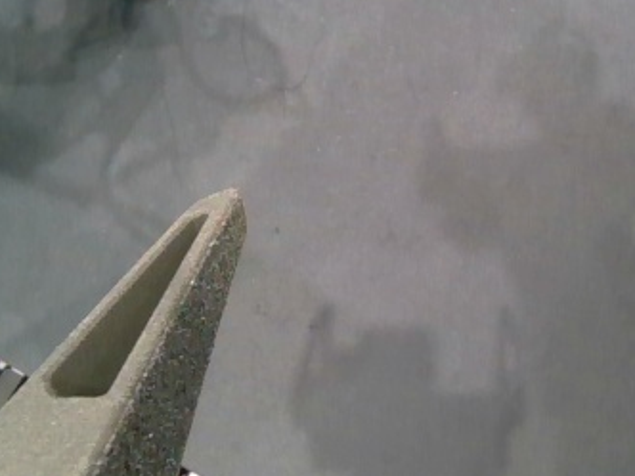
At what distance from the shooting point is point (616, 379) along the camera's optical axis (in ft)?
1.098

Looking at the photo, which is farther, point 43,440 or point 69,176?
point 69,176

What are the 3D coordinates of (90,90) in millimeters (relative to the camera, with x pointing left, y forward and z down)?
(130, 390, -86)

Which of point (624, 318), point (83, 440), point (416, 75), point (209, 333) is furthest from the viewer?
point (416, 75)

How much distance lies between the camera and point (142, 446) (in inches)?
3.34

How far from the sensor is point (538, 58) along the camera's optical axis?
36.0 cm

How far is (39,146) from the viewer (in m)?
0.390

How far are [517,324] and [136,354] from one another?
0.294m

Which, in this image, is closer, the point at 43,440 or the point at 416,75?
the point at 43,440

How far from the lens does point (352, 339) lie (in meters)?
0.357

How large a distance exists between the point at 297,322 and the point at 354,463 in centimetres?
8.6

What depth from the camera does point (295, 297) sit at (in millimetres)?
363

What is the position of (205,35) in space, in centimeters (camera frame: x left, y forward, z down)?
(6.5, 38.5, -12.1)

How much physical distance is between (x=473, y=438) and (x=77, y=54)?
322 mm

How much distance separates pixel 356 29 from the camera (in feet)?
1.230

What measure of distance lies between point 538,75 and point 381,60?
0.312 feet

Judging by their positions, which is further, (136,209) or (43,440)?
(136,209)

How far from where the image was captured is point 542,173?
352mm

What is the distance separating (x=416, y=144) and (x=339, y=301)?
0.102 m

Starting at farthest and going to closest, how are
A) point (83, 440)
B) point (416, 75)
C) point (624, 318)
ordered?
point (416, 75) > point (624, 318) > point (83, 440)

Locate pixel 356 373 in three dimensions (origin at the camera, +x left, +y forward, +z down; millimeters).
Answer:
(-23, 354, 77)

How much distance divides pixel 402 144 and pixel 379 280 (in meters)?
0.081

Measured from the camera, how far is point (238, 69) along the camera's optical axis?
381 mm
